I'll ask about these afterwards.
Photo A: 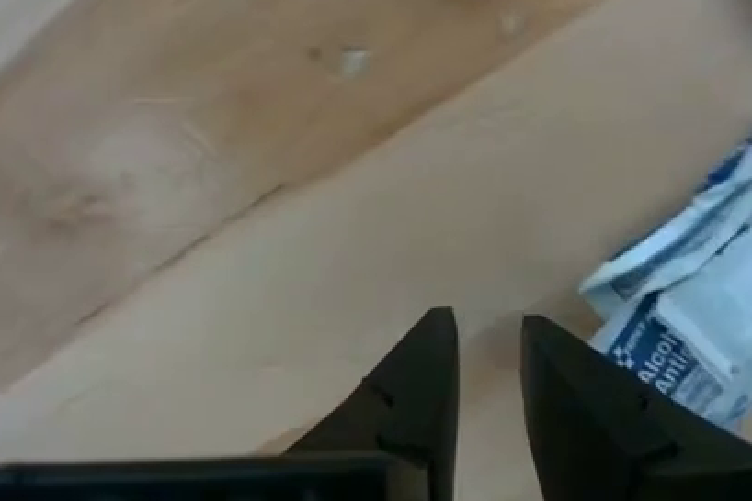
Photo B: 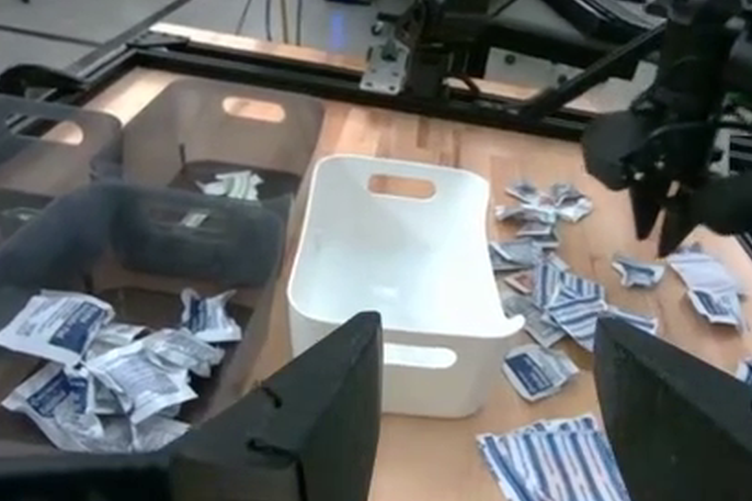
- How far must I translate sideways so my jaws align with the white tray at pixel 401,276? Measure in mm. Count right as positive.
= -40
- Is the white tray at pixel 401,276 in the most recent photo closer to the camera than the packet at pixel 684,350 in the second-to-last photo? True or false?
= false
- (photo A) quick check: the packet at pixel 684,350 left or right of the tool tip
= right
